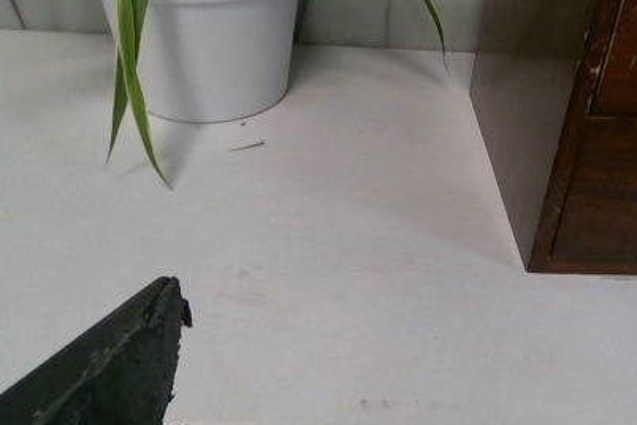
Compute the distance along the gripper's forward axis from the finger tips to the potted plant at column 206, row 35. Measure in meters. 0.405 meters.
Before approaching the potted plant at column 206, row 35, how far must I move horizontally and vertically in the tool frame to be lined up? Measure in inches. Left 5.7 inches, down 3.1 inches.
